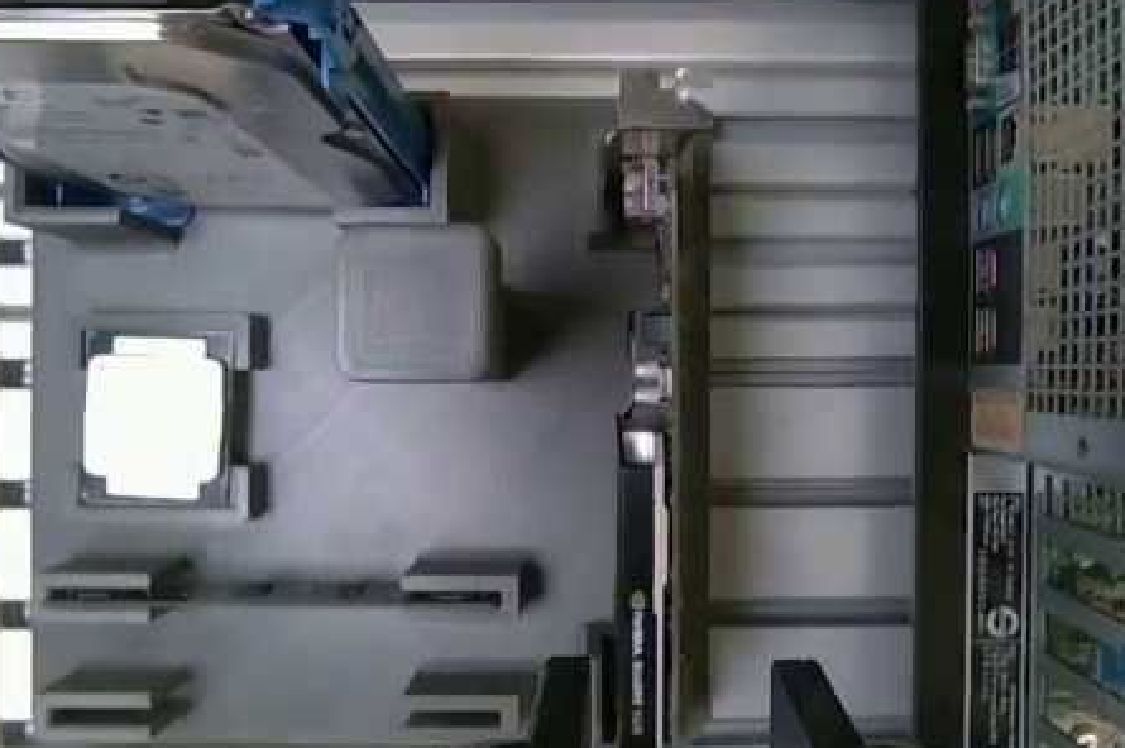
Query: If you crop this photo from the top edge downward, is the hard drive the last of the two to be cut away, compared with the gpu?
Result: No.
Query: If the image were rotated 180 degrees, which side of the hard drive would the gpu be on, left or right?
Result: Left.
Query: Split the photo with one vertical cut so the gpu and the grey block near (415, 301) land in different parts: is the grey block near (415, 301) in the right or left part?
Result: Left.
Query: Would the hard drive have to move rightward in the image to sit directly above or below the grey block near (415, 301)?
Result: Yes.
Query: Suppose we store range-from-camera for the hard drive and the CPU chip near (152, 418). Which gets the minimum of the two ranges, the CPU chip near (152, 418) or the hard drive?
Result: The hard drive.
Query: Suppose both were swapped for identical balls at the same spots. Which ball would appear tinier, the CPU chip near (152, 418) or the hard drive?
Result: The CPU chip.
